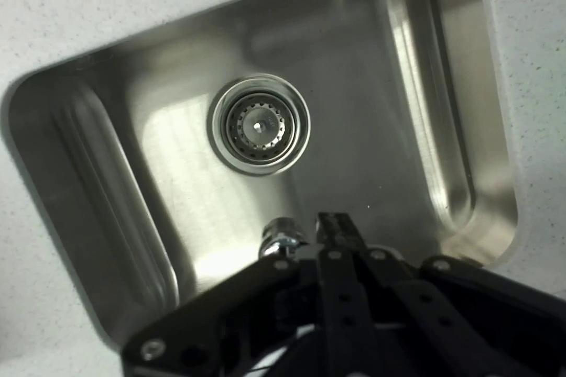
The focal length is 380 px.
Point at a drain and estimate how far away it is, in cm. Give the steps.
Location: (260, 122)
Edge pixels: (258, 75), (262, 174)
Size in the image = √((262 − 258)² + (174 − 75)²) = 99 px
Physical size ≈ 11.9 cm
Depth = focal length × physical size ÷ size in the image = 380 × 11.9 ÷ 99 = 45.7 cm
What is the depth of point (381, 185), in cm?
46.6
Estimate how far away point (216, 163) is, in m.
0.476
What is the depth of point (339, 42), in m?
0.428
